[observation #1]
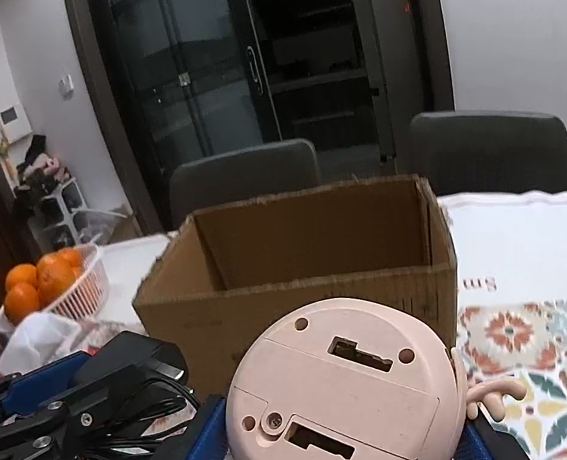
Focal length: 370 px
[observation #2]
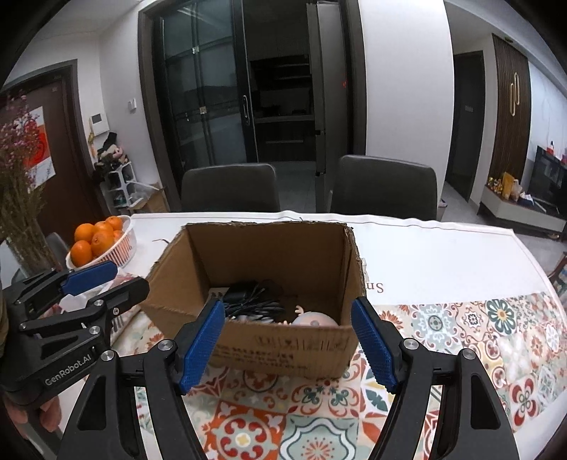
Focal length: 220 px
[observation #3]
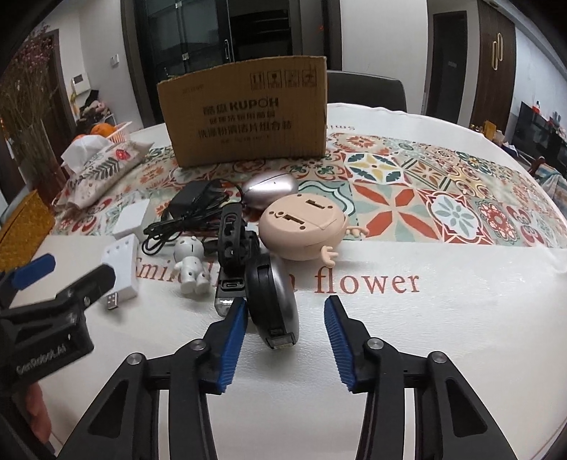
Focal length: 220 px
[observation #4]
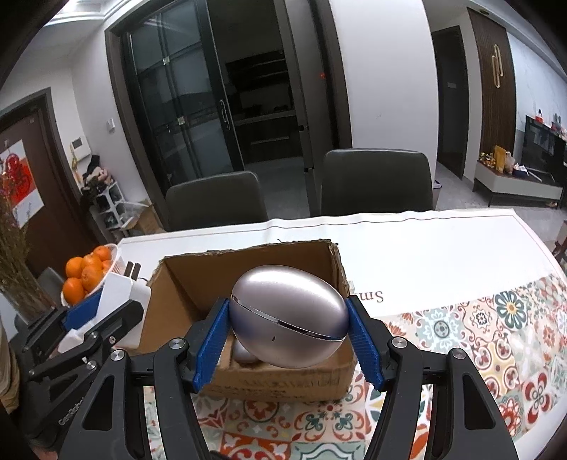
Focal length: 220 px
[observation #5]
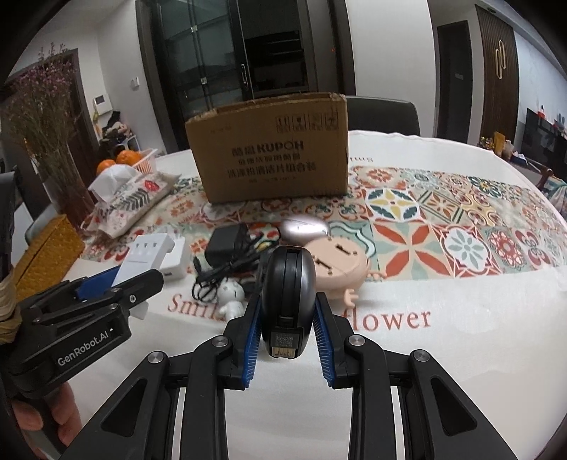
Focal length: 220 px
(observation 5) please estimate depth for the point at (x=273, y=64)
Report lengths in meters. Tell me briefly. Its depth is about 2.520 m.
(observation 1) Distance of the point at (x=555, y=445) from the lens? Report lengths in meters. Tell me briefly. That's 0.191 m.
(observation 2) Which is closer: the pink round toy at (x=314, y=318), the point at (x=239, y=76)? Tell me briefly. The pink round toy at (x=314, y=318) is closer.
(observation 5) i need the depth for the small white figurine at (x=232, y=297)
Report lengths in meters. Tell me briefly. I'd estimate 0.189 m.
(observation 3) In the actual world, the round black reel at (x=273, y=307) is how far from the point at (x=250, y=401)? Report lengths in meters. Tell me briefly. About 0.069 m apart.
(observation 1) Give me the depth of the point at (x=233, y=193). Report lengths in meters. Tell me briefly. Maybe 0.795 m.
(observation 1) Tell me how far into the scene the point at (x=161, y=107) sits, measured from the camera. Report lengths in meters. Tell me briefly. It's roughly 1.664 m from the lens.
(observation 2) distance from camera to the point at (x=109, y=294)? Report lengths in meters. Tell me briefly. Depth: 0.104 m.
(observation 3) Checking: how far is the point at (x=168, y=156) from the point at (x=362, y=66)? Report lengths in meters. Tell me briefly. Estimated: 1.341 m.
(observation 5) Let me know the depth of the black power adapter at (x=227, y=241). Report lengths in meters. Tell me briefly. Looks like 0.236 m.
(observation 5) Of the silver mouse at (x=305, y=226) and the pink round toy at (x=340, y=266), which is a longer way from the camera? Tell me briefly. The silver mouse.
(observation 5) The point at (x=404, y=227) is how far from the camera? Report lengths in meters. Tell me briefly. About 0.259 m.
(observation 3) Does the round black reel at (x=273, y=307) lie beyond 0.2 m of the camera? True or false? false
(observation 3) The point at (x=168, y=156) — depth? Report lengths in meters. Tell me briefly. Maybe 0.387 m.
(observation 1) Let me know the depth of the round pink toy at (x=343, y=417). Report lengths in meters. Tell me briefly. Around 0.081 m.
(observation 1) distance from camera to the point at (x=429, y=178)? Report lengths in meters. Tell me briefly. 0.761 m, roughly.
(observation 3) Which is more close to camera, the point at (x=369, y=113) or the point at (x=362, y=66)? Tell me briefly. I'd say the point at (x=369, y=113).
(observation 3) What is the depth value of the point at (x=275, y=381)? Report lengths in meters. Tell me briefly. I'd say 0.114 m.
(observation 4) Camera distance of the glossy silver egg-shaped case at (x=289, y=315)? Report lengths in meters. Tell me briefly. About 0.094 m.
